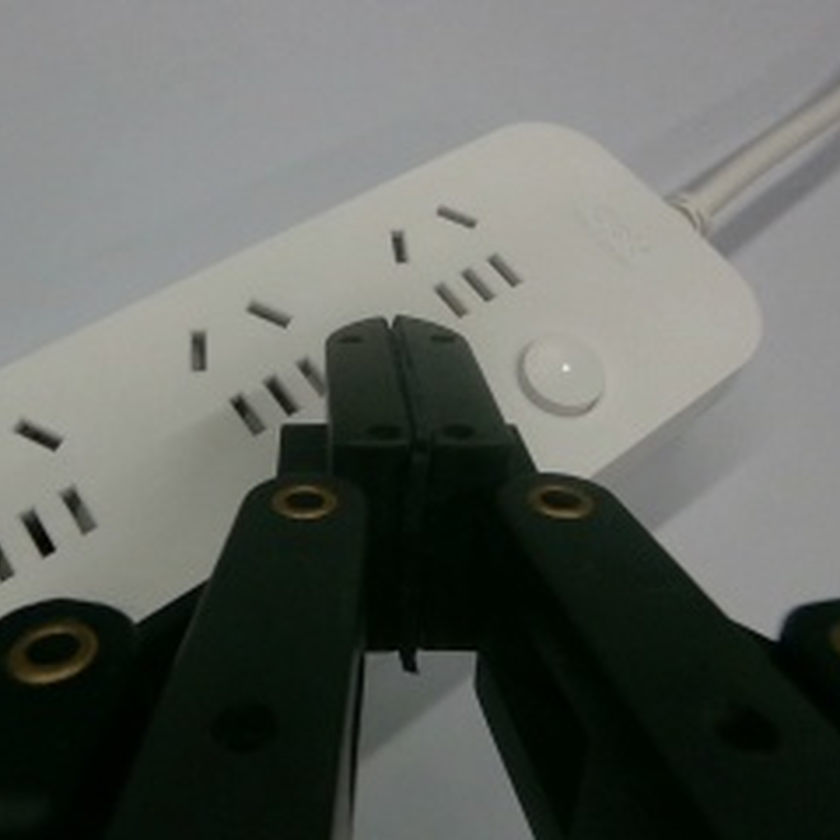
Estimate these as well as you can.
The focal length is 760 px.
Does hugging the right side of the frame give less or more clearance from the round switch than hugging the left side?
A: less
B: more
A
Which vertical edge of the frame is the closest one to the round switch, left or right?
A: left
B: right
B
